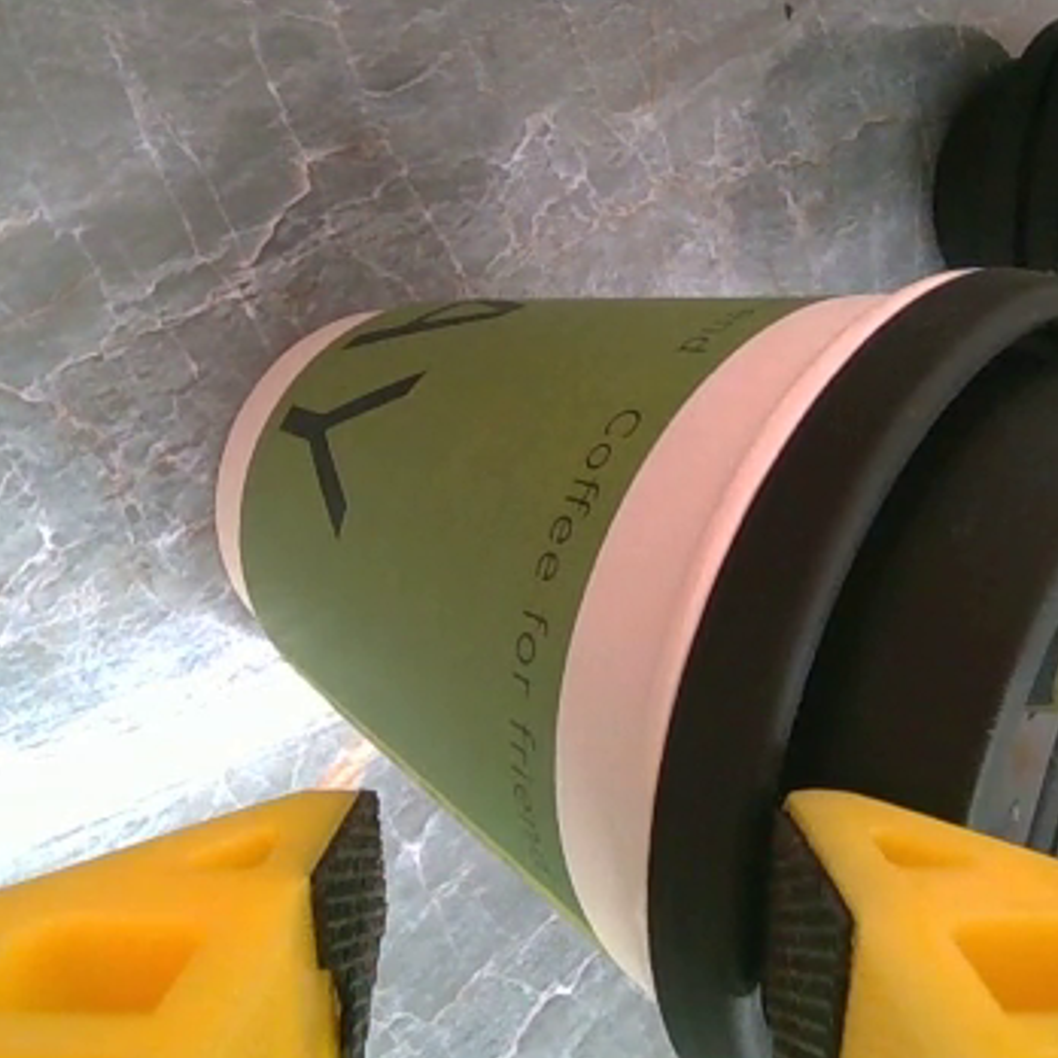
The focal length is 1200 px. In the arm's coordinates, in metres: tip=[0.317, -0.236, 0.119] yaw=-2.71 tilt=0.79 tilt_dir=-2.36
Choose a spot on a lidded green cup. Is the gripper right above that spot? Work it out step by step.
Lidded green cup: pixel (481, 554)
Spot straight below the gripper: (65, 542)
Gap right in the image ≈ 0.014 m
Gap up in the image ≈ 0.013 m
Image right, in the arm's axes = (cos(yaw), sin(yaw)) = (cos(-2.71), sin(-2.71)) = (-0.908, -0.418)
Image up, in the arm's axes = (-sin(yaw), cos(yaw)) = (0.418, -0.908)
Move = gap right × image right + gap up × image up = 0.014 × (-0.908, -0.418) + 0.013 × (0.418, -0.908) = (-0.007, -0.018) m
New position = tip + move = (0.317, -0.236) + (-0.007, -0.018) = (0.310, -0.254) m
Distance to move = √((-0.007)² + (-0.018)²) = 0.019 m
Lined up (within 0.02 m)? 0.019 < 0.02, so yes
